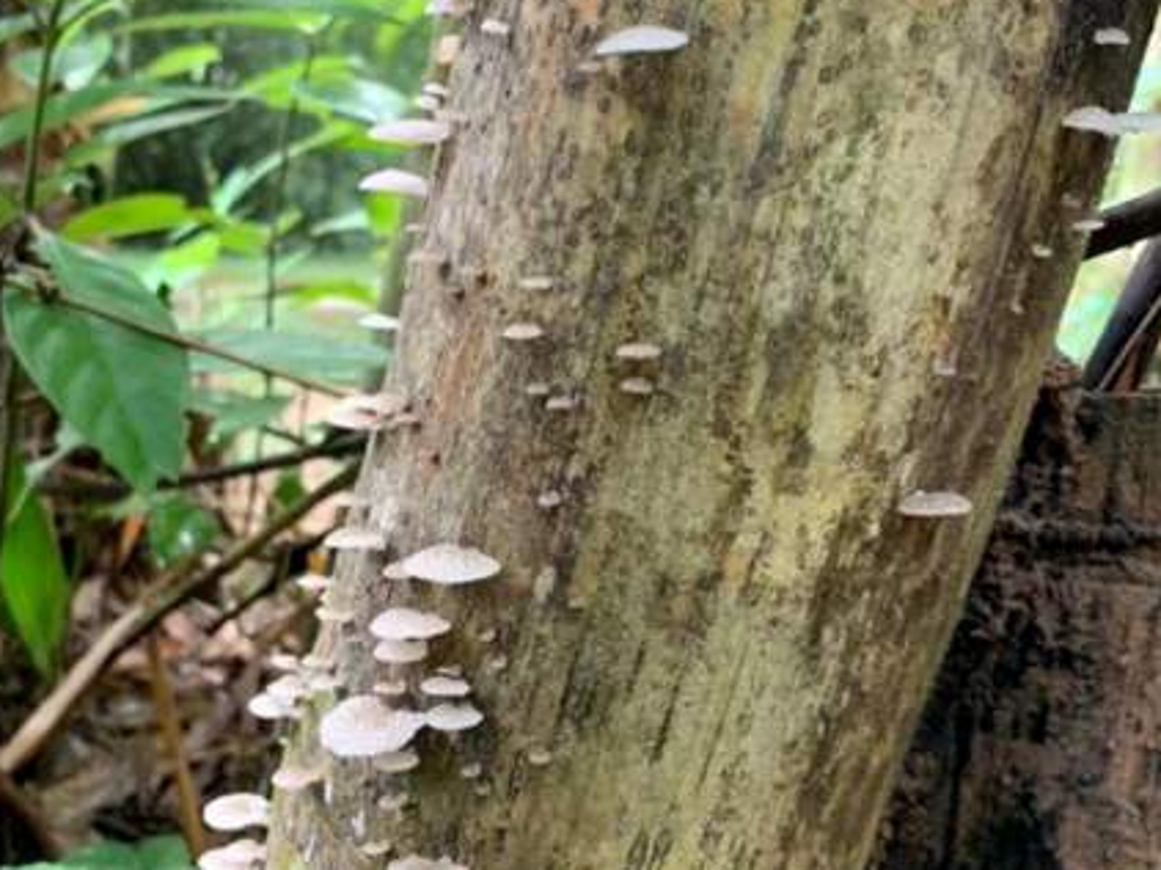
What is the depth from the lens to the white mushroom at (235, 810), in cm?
43.8
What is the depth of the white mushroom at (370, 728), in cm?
34.5
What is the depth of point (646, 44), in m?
0.32
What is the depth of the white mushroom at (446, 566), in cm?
34.4
